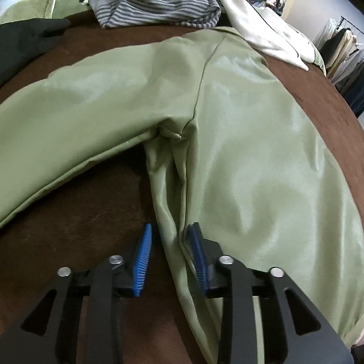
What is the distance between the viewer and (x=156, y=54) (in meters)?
0.22

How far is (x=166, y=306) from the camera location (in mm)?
105

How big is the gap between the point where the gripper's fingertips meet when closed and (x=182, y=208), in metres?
0.03

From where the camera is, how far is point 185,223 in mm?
114

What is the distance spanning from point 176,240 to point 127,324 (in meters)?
0.08

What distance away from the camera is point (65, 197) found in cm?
12.3

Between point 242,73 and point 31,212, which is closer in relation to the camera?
point 31,212

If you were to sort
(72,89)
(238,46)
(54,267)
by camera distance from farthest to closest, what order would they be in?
(238,46) → (72,89) → (54,267)

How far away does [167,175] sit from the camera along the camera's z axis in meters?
0.13

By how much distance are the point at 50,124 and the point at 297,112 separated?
32.9cm

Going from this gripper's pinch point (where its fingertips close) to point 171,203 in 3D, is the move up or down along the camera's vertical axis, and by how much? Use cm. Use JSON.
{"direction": "up", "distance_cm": 2.1}

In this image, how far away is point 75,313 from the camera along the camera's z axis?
46 mm

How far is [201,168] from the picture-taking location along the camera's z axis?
13.2 centimetres

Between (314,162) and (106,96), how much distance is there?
0.27 metres

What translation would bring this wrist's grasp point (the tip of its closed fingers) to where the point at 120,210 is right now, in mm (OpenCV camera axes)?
(-37, -14, 0)

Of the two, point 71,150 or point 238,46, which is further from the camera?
point 238,46

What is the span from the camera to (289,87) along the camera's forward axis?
316 mm

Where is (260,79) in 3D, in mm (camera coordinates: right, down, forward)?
(133, -167, 225)

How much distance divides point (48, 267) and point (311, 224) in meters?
0.25

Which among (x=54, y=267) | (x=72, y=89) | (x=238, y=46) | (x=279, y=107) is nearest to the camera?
(x=54, y=267)

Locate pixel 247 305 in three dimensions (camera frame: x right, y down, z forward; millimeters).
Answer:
(25, 44, 47)

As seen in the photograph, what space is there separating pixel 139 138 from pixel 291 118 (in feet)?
0.72

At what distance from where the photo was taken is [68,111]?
0.14m

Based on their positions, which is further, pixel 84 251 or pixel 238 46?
pixel 238 46

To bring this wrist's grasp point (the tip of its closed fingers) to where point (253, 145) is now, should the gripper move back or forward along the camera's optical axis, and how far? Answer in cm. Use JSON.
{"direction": "forward", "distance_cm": 3.4}

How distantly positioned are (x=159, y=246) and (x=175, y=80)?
6.71 inches

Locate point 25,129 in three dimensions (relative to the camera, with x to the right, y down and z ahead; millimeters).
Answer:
(-154, -55, 112)
